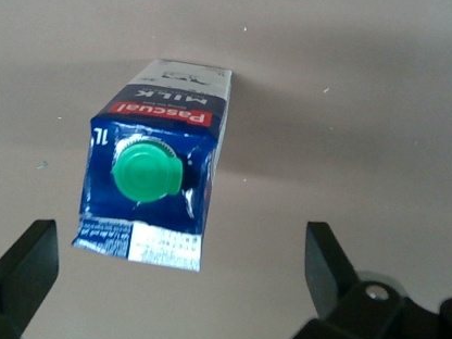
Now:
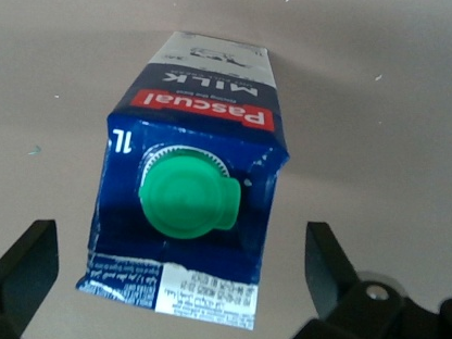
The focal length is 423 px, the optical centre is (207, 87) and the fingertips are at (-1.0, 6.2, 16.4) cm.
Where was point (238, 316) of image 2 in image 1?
[187, 261]
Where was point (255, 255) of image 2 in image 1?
[197, 213]
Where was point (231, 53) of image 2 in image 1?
[197, 75]
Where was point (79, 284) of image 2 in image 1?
[73, 242]
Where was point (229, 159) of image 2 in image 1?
[177, 146]
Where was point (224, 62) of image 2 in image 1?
[188, 81]
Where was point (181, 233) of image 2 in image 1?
[143, 198]
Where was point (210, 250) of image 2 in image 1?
[165, 211]
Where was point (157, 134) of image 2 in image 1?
[125, 130]
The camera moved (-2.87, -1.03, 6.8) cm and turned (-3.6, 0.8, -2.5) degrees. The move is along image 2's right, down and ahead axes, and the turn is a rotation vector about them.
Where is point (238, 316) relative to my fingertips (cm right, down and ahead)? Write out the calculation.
Match in image 1: (187, 261)
Lens distortion: small
With the camera's turn undone = (187, 261) rotated by (3.6, -0.8, 2.5) degrees = (175, 230)
Shift in y = 230 - 316 = -86 px
Pixels from centre = 230 - 87 = 143 px
Depth = (focal length · move down - pixels from centre · move ahead) / shift = (423 · (-1.03) - 143 · 6.8) / (-86) = (-435.69 - 972.4) / (-86) = -1408.09 / (-86) = 16.4 cm
Right of the camera = (x - centre x) · depth / focal length = (238 - 207) · 16.4 / 423 = 1.2 cm
Down from the camera = (y - centre y) · depth / focal length = (316 - 87) · 16.4 / 423 = 8.9 cm
From the fingertips = (right, down, depth) - fingertips = (1.2, 8.9, 16.4) - (-1.0, 6.2, 16.4) = (2.2, 2.7, 0.0) cm
If I closed now, would that point be between the fingertips? no
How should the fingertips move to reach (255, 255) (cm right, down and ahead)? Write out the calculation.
Match in image 1: (197, 213)
Lens distortion: small
With the camera's turn undone = (197, 213) rotated by (3.6, -0.8, 2.5) degrees = (186, 184)
Shift in y = 184 - 255 = -71 px
Pixels from centre = 184 - 87 = 97 px
Depth = (focal length · move down - pixels from centre · move ahead) / shift = (423 · (-1.03) - 97 · 6.8) / (-71) = (-435.69 - 659.6) / (-71) = -1095.29 / (-71) = 15.4 cm
Right of the camera = (x - centre x) · depth / focal length = (255 - 207) · 15.4 / 423 = 1.7 cm
Down from the camera = (y - centre y) · depth / focal length = (255 - 87) · 15.4 / 423 = 6.1 cm
From the fingertips = (right, down, depth) - fingertips = (1.7, 6.1, 15.4) - (-1.0, 6.2, 16.4) = (2.7, -0.1, -1.0) cm
If I closed now, would that point be between the fingertips? maybe
